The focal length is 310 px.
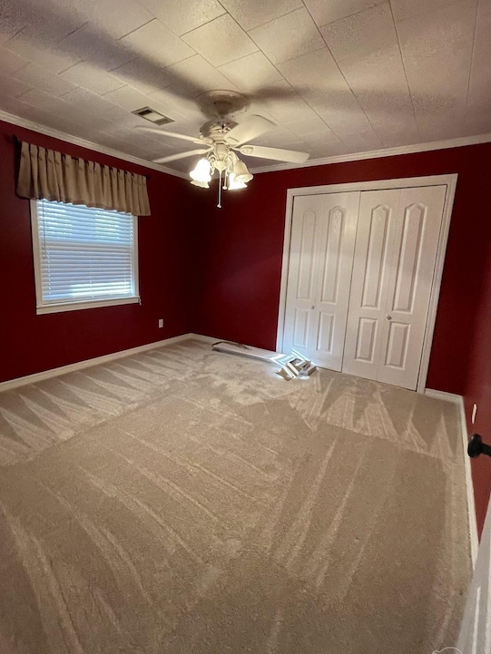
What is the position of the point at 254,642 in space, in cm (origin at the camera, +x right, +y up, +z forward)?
(3, -115, 119)

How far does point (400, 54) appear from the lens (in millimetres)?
1746

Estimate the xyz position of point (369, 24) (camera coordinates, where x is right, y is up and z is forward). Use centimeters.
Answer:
(61, 149, 152)

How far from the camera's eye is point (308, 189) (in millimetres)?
3778

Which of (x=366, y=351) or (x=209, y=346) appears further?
(x=209, y=346)

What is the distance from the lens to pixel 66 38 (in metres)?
1.61

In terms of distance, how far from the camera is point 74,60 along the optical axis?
1.79m

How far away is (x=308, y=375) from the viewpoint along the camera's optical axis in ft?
12.5

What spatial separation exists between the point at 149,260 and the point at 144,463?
284 cm

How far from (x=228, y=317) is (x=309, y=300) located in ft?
4.33

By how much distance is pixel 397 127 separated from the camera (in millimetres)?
2721

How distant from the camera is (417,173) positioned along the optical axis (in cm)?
321

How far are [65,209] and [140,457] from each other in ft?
8.65

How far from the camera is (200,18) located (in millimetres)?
1476

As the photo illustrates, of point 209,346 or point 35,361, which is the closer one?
point 35,361

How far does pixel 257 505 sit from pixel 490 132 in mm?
3545

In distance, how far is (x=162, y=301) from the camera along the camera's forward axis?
449 centimetres

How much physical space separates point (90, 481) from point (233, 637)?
1.14 metres

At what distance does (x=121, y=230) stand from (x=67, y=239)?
689 mm

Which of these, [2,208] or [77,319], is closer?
[2,208]

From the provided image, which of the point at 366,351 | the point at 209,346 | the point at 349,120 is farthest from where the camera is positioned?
the point at 209,346

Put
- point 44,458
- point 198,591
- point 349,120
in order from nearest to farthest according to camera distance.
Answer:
point 198,591, point 44,458, point 349,120

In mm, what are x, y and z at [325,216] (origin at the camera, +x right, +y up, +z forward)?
(935, 1325, 3734)
